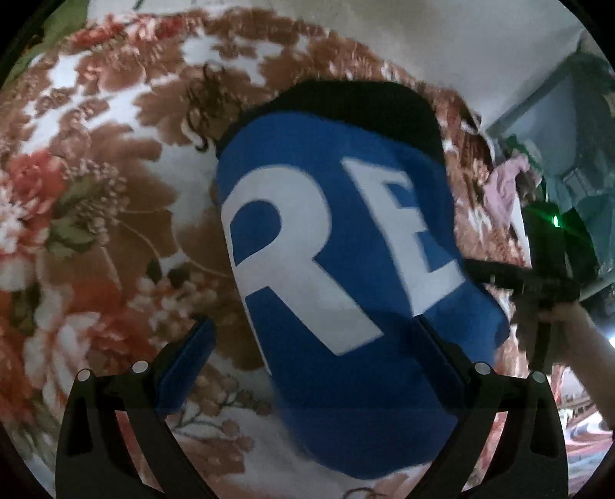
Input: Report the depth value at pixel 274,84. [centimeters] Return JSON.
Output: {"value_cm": 31.6}
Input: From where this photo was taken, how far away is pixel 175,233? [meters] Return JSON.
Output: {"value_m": 0.166}
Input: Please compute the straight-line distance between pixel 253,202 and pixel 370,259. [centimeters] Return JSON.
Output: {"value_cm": 6.8}
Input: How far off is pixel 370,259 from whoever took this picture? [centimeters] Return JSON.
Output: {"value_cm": 11.3}
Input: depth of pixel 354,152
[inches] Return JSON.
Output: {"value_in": 5.5}
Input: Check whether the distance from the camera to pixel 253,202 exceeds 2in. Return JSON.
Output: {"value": true}
